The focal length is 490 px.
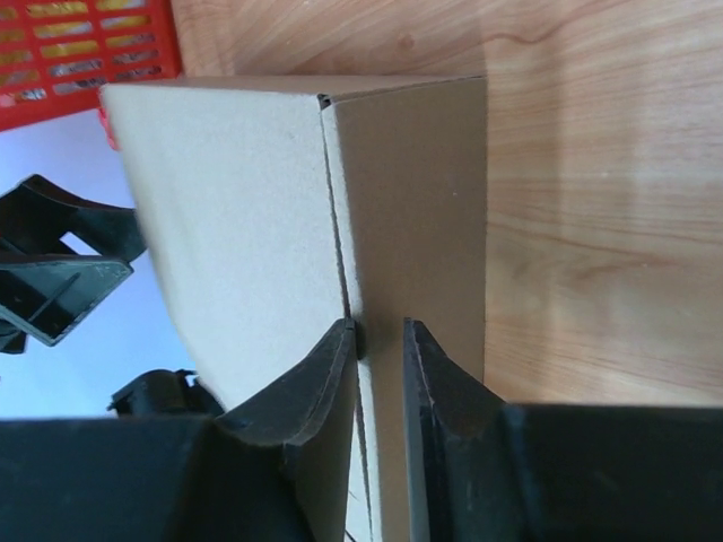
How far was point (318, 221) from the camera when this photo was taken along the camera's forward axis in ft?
0.459

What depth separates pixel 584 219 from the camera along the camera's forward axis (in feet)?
0.444

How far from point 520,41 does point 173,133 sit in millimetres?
160

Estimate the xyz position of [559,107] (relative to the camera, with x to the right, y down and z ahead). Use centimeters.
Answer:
(5.5, -4.5, 13.1)

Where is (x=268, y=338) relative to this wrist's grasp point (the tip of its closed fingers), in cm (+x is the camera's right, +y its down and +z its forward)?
(-4.0, 1.2, 6.1)

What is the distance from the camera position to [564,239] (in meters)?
0.144

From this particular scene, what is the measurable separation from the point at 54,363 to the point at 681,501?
933 mm

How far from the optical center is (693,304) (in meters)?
0.116

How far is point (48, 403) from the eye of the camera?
0.801 meters

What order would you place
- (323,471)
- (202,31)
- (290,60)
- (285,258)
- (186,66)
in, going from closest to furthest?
(323,471), (285,258), (290,60), (202,31), (186,66)

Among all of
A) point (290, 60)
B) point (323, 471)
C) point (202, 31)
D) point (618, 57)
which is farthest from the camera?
point (202, 31)

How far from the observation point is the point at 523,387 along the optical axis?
0.180m

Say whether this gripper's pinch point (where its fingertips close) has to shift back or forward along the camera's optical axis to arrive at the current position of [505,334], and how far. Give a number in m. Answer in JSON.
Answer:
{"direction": "forward", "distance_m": 0.031}

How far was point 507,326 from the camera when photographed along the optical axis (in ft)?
0.583

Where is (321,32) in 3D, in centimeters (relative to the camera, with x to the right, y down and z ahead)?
(-1.9, -11.4, 23.0)

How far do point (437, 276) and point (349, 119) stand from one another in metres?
0.061

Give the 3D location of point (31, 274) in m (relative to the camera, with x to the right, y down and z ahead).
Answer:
(-0.224, 0.003, 0.335)

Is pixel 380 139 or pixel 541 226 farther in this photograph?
pixel 541 226

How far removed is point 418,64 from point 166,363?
83.3cm

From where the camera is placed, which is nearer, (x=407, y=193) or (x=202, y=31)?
(x=407, y=193)

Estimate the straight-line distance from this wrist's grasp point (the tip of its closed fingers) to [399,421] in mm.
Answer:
40

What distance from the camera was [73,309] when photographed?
352mm

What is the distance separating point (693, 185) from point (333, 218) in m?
0.088

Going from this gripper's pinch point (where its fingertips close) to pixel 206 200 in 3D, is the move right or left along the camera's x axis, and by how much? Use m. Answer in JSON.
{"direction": "left", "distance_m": 0.069}

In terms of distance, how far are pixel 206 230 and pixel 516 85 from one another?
15.5cm

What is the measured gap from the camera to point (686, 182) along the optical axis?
0.108 metres

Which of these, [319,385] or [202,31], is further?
[202,31]
